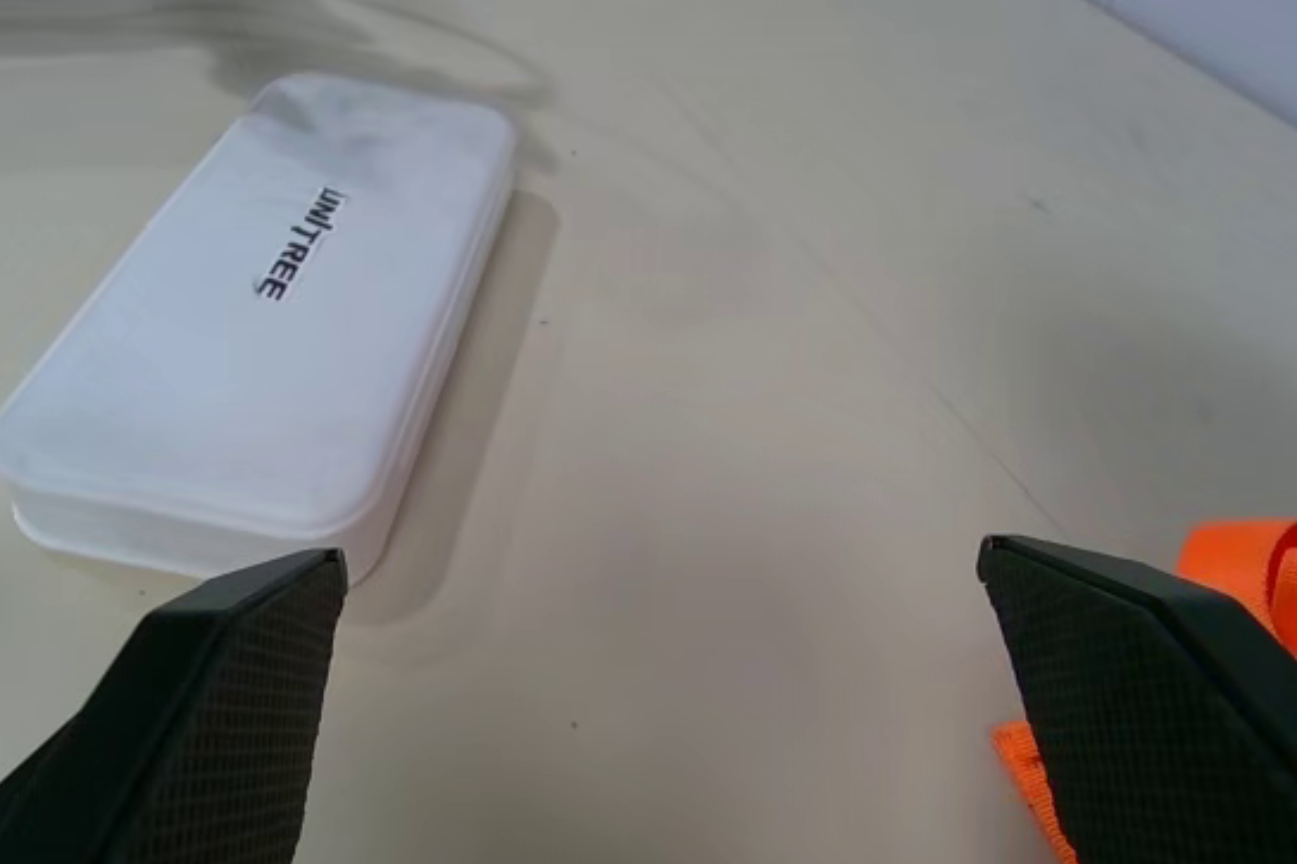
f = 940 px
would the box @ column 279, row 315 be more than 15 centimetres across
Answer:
No.
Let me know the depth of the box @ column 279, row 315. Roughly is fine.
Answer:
21 centimetres.
